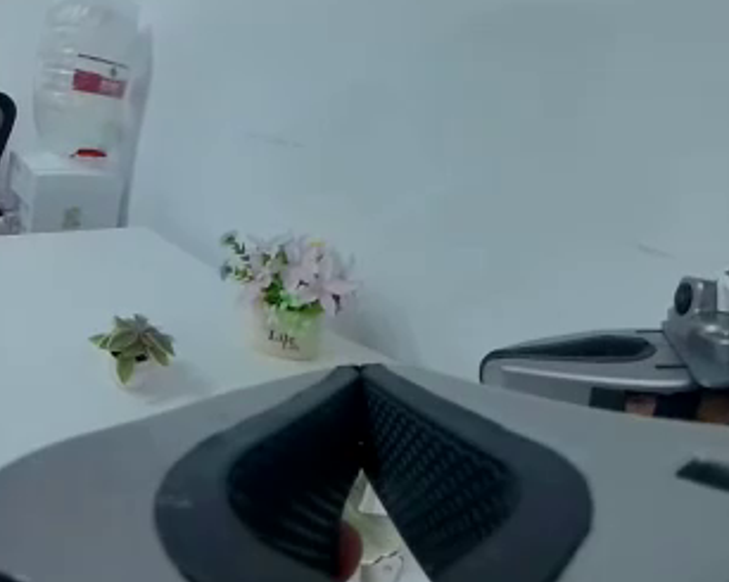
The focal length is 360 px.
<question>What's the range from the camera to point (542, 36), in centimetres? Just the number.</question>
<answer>46.4</answer>
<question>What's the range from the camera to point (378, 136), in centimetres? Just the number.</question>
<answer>61.7</answer>
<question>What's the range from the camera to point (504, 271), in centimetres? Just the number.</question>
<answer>59.0</answer>
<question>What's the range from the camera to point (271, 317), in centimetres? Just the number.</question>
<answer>49.1</answer>
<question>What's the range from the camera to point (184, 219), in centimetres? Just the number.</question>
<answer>86.3</answer>
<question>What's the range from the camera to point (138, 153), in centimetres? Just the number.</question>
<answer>89.8</answer>
